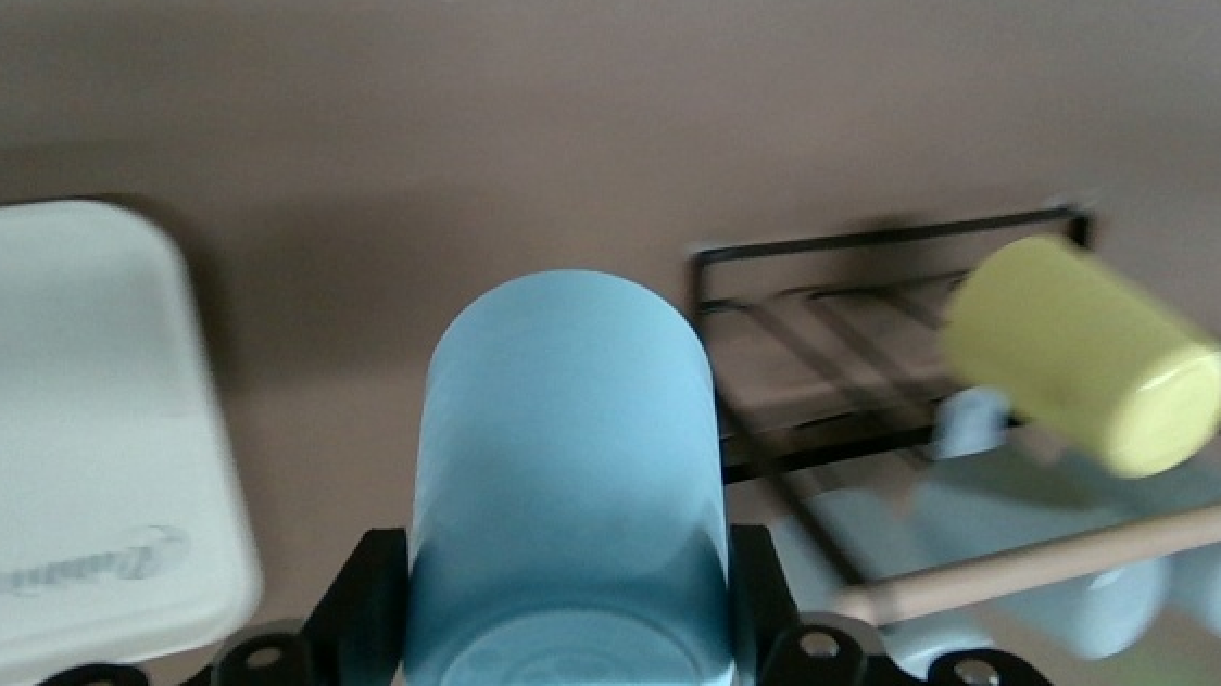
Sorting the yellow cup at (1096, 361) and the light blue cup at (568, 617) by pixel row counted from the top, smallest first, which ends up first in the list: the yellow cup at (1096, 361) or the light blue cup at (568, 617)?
the yellow cup
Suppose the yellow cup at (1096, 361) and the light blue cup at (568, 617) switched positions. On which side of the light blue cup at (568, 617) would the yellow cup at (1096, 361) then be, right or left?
left
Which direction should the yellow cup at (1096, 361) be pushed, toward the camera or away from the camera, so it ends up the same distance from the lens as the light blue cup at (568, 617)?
toward the camera
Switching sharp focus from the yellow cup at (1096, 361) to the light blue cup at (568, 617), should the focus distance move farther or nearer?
nearer
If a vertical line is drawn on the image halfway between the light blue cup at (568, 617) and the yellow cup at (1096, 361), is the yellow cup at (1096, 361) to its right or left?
right
